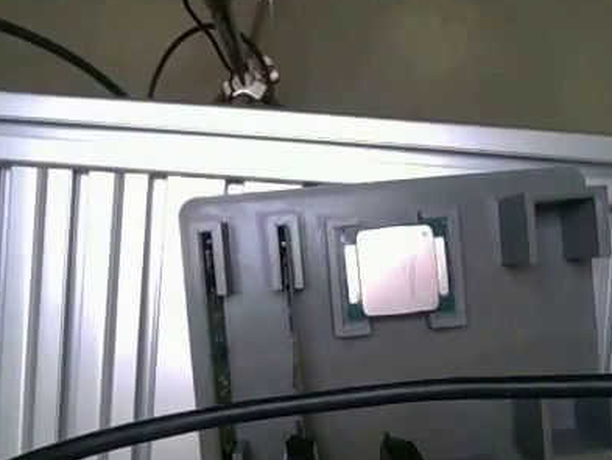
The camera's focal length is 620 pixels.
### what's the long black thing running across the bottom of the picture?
it's a black cable.

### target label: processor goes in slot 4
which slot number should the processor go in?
slot 4

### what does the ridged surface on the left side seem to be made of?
it looks like metal, probably aluminium.

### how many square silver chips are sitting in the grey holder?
there's just one.

### Give me the depth of the square silver processor at (399, 270). In centimeters, please.
29.8 cm

